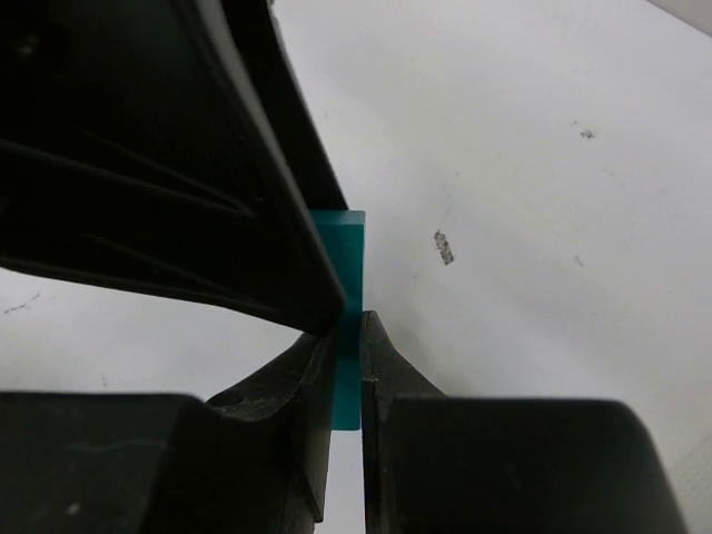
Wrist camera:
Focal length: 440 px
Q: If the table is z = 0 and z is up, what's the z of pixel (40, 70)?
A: About 32.5 cm
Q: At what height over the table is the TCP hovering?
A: About 23.6 cm
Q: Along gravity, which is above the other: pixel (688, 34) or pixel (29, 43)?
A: Pixel (29, 43)
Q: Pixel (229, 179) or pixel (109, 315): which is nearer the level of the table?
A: Pixel (109, 315)
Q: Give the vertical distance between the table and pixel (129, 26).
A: About 32.7 cm
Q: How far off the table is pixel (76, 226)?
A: About 30.9 cm
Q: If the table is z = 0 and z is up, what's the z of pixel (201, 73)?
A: About 32.1 cm
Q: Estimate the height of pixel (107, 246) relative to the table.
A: About 30.5 cm
